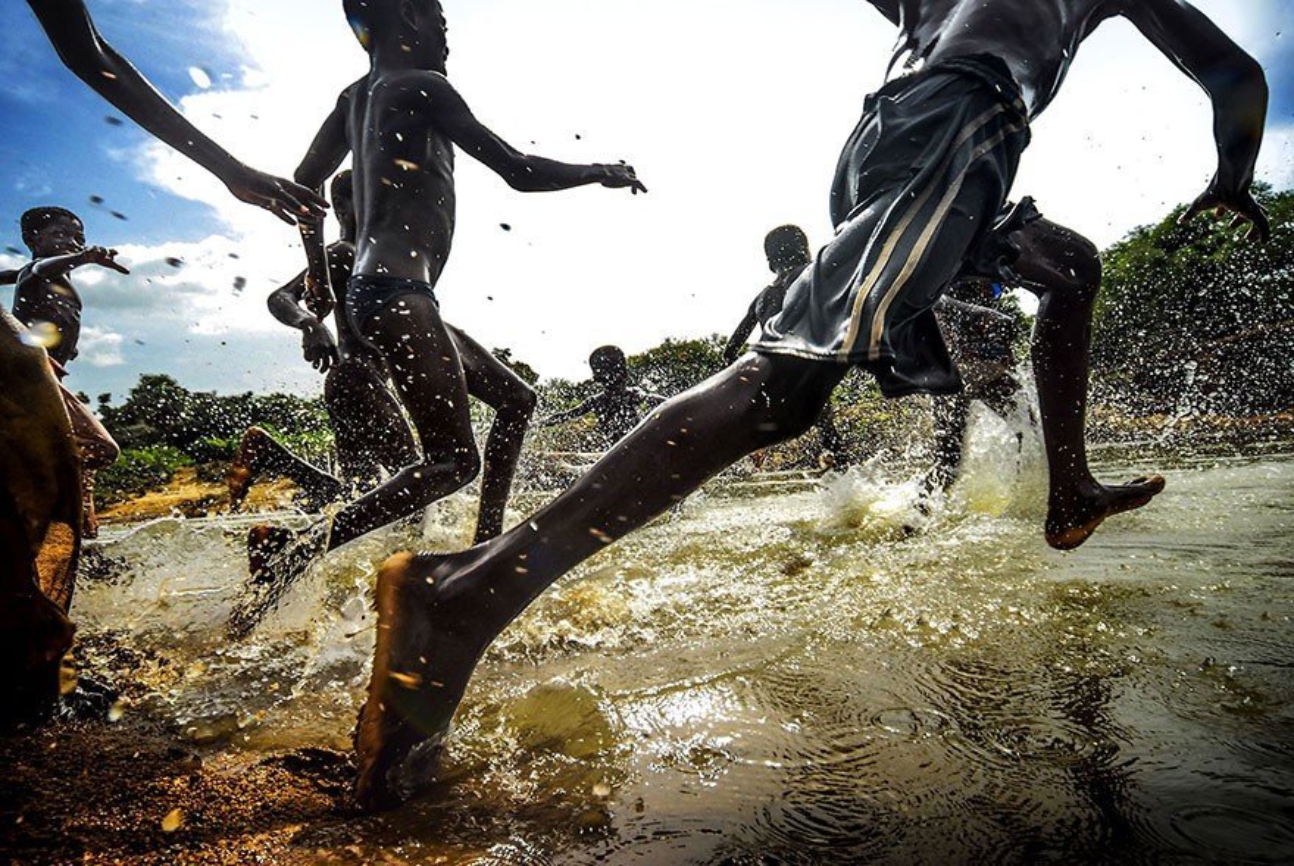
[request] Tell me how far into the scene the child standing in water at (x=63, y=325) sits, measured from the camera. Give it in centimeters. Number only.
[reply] 236.8
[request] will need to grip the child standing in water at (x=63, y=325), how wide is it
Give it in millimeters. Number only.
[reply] 361
